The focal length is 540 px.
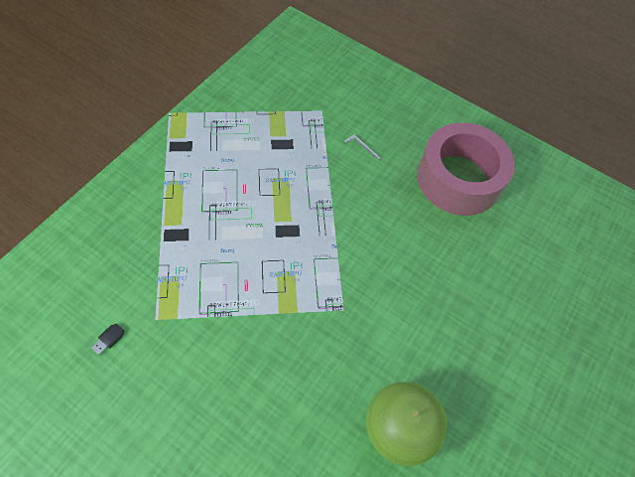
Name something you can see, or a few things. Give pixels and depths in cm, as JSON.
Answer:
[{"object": "USB stick", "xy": [108, 339], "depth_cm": 57.9}]

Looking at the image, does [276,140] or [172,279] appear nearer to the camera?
[172,279]

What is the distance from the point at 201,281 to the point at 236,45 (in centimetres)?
154.7

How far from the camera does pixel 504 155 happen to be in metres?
0.69

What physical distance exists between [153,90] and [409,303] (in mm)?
1493

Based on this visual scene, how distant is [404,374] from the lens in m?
0.59

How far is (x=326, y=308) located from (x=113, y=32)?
68.43 inches

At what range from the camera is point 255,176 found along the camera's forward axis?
0.70 meters

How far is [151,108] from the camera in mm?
1804

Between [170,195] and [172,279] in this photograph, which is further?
[170,195]

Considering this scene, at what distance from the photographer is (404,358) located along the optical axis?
1.968 ft

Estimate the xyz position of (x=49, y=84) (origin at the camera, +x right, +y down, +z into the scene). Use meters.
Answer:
(-0.898, -0.513, 1.823)

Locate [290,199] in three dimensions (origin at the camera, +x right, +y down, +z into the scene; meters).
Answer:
(-0.035, -0.050, 0.689)

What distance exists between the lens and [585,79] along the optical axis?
201.0 cm

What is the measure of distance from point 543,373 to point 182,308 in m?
0.41

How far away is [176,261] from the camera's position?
637 millimetres

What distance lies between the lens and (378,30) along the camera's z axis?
2060mm

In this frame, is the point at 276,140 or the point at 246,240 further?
the point at 276,140
